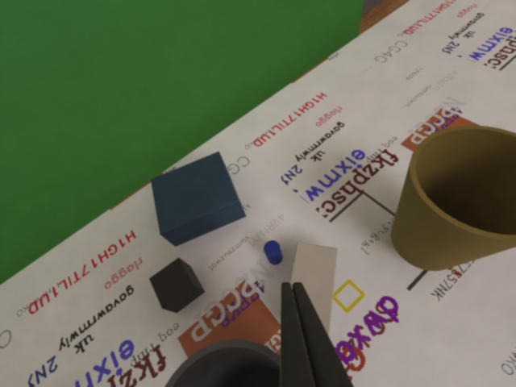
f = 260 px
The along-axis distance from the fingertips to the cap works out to 0.083 metres.
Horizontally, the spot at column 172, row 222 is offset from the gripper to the left.
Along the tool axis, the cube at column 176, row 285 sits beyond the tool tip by 0.072 metres.
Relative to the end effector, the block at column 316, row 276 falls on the right.
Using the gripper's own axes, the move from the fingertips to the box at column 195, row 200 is 0.073 metres to the left, 0.009 metres up and 0.123 metres forward.
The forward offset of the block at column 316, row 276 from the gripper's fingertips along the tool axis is 0.060 metres.
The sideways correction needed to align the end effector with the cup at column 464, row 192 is 0.136 metres to the right.
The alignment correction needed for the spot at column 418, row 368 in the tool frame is 0.092 metres to the right and 0.082 metres down.
